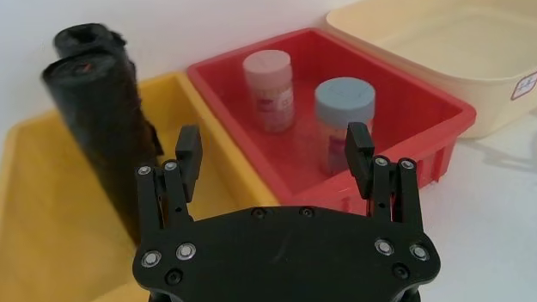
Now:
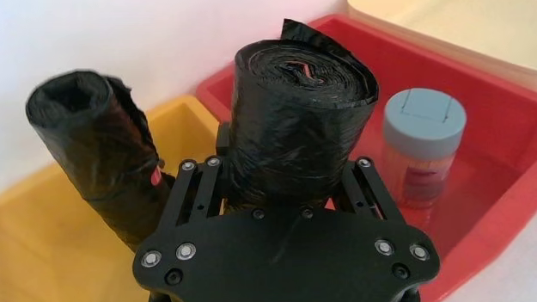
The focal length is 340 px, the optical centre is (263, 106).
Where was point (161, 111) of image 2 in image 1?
[156, 80]
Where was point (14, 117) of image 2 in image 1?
[47, 61]
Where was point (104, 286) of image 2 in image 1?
[88, 202]
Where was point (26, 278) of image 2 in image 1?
[33, 181]
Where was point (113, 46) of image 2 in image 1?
[126, 23]
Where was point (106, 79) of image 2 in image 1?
[111, 32]
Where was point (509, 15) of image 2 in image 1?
[478, 49]
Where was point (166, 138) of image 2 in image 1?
[157, 103]
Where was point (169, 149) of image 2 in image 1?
[159, 113]
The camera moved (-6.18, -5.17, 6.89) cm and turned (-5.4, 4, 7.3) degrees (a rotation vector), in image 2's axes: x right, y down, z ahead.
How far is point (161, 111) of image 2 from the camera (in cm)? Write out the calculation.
Same point in image 1: (156, 80)
Lens distortion: small
Without the rotation = (156, 80) rotated by (5.4, -4, -7.3) degrees = (123, 62)
Disparity in y = 62 - 111 = -49 px
Pixels from centre = 62 - 106 = -44 px
Depth = (focal length * move down - pixels from centre * move ahead) / disparity = (340 * (-5.17) - (-44) * 6.89) / (-49) = (-1757.8 - (-303.16)) / (-49) = -1454.64 / (-49) = 29.7 cm
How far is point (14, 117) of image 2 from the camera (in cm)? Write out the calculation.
Same point in image 1: (47, 61)
Lens distortion: small
Without the rotation = (47, 61) rotated by (5.4, -4, -7.3) degrees = (2, 56)
Disparity in y = 56 - 117 = -61 px
Pixels from centre = 56 - 106 = -50 px
Depth = (focal length * move down - pixels from centre * move ahead) / disparity = (340 * (-5.17) - (-50) * 6.89) / (-61) = (-1757.8 - (-344.5)) / (-61) = -1413.3 / (-61) = 23.2 cm
